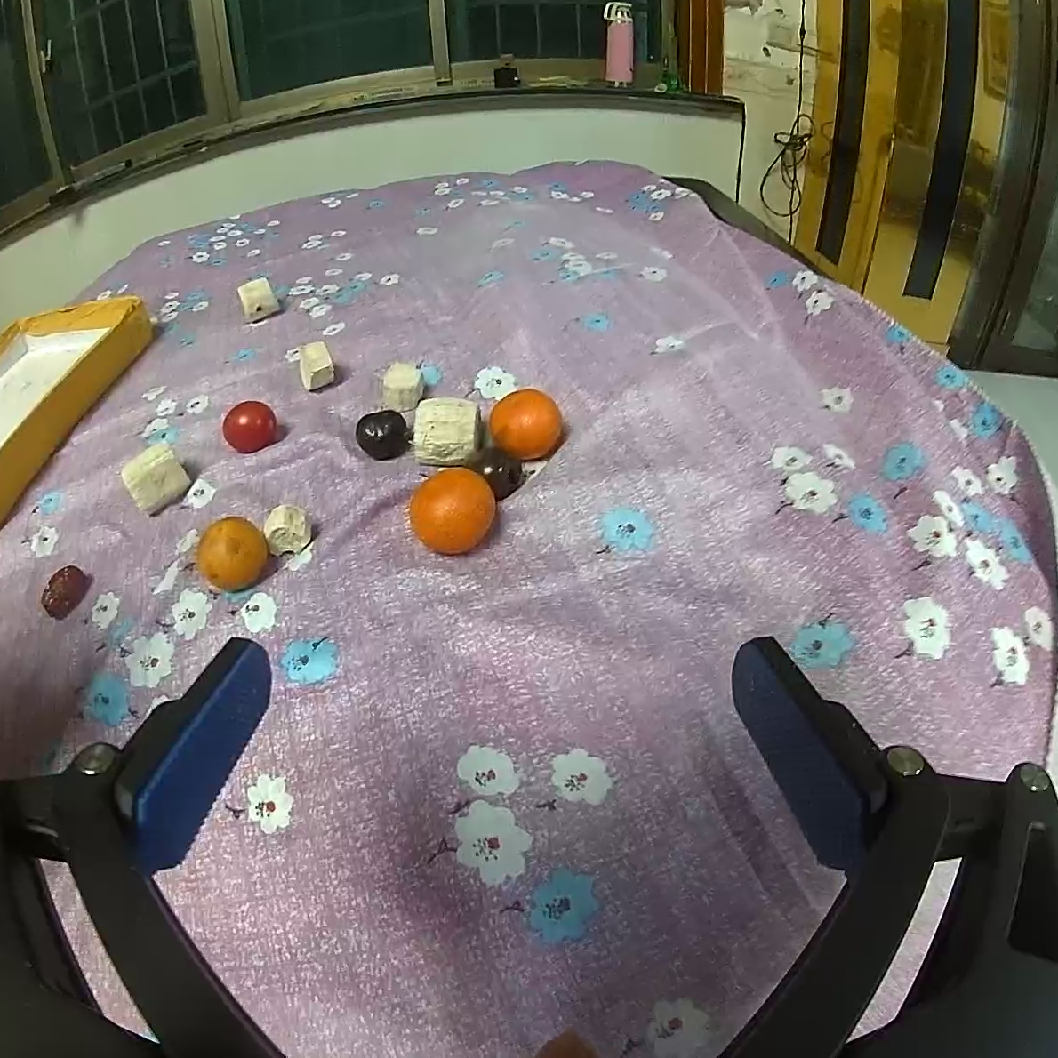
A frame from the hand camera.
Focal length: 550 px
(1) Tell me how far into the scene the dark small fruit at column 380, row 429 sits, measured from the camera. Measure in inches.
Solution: 10.3 inches, roughly.
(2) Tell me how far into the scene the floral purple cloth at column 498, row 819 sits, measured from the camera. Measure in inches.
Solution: 5.6 inches, roughly.
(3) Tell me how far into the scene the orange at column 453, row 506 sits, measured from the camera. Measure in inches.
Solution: 8.3 inches, roughly.
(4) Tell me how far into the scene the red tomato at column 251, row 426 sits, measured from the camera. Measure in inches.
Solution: 10.5 inches, roughly.
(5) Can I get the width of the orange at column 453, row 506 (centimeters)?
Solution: Roughly 3.5 centimeters.
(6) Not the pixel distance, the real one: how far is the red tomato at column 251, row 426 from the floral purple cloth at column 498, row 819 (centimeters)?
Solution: About 22.3 centimeters apart.
